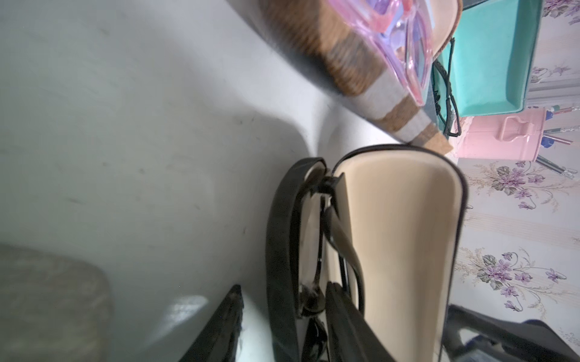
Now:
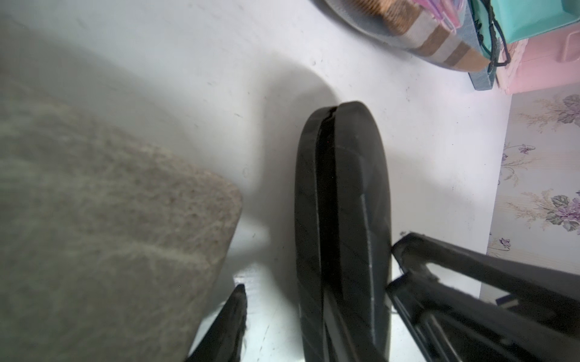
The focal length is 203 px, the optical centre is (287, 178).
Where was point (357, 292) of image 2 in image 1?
moved
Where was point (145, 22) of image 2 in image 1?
out of view
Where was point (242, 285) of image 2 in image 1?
on the gripper
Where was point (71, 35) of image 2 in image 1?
out of view
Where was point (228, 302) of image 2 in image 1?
on the gripper
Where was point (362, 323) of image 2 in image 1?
on the gripper
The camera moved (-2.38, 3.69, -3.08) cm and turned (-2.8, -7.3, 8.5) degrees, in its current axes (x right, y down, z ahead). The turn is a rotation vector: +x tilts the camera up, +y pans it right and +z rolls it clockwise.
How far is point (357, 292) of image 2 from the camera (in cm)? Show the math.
Match in image 1: it moved, so can't triangulate
Depth ≈ 8.3 cm
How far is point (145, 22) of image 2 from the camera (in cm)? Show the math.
Match in image 1: out of view, so can't triangulate
Depth ≈ 7.1 cm
